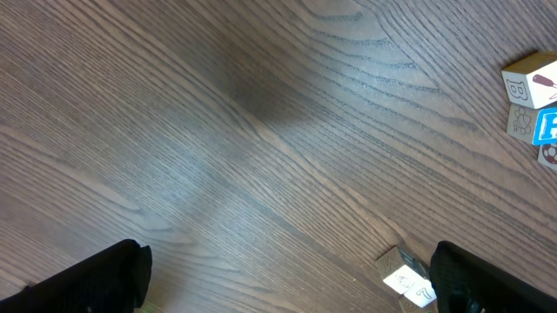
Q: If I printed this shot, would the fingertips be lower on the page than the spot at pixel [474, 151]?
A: Yes.
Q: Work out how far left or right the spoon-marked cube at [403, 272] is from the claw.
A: For the spoon-marked cube at [403, 272]: 4.9 in to the right.
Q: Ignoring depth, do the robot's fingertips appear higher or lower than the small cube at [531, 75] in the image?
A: The robot's fingertips are lower in the image.
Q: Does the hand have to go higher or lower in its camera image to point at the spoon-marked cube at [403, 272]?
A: Head down to aim at the spoon-marked cube at [403, 272].
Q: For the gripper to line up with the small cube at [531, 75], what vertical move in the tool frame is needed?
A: Roughly 1.4 in up.
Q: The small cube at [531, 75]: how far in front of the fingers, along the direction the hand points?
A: 5.6 in forward.
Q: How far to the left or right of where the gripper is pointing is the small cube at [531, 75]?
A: Estimate: 7.3 in to the right.
